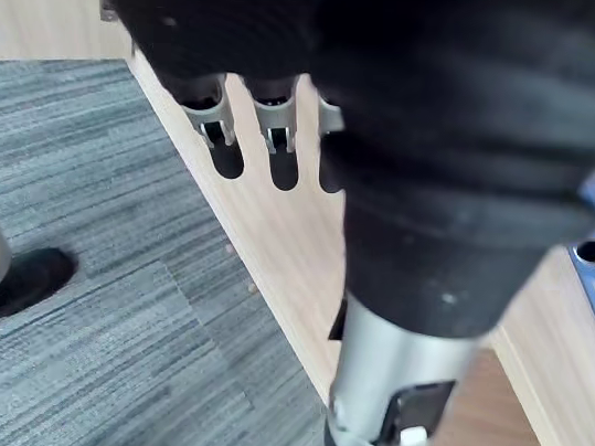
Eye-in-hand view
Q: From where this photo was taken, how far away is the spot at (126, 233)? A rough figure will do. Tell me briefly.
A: Roughly 57 cm.
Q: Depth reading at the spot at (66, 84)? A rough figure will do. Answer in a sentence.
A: It's 59 cm away.
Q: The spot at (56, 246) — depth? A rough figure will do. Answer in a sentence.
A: It's about 53 cm away.
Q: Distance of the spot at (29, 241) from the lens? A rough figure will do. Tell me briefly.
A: 52 cm.
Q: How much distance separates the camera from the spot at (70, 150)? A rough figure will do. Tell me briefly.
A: 57 cm or so.
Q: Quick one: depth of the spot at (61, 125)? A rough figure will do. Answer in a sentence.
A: I'd estimate 57 cm.
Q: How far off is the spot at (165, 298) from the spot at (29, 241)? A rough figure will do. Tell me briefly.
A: Somewhere around 20 cm.
